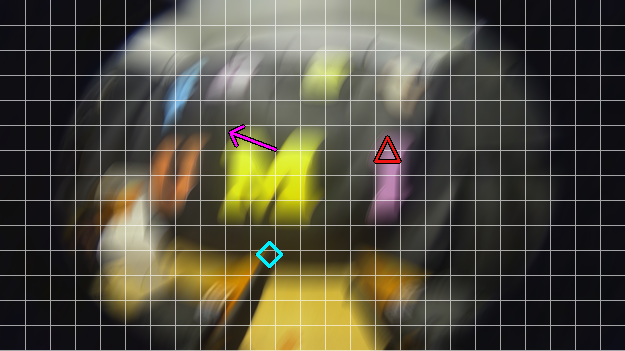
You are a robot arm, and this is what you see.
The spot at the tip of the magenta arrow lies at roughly 634 millimetres from the camera.
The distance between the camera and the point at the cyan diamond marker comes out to 608 millimetres.
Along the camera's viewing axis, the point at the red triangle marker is 639 millimetres out.
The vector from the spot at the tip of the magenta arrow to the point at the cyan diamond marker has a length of 605 millimetres.
